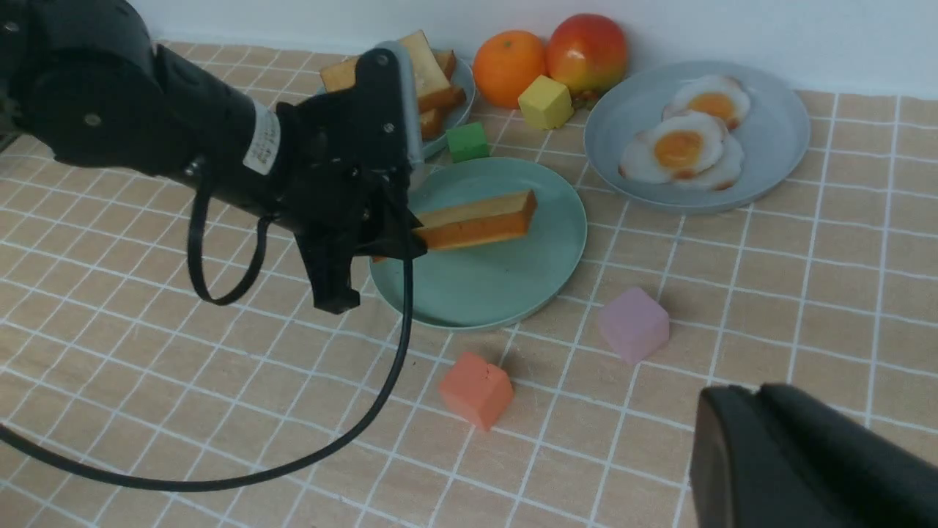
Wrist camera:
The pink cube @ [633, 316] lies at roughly 45.8 cm from the camera.
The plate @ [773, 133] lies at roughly 57.9 cm from the camera.
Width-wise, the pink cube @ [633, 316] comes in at 4.4 cm.
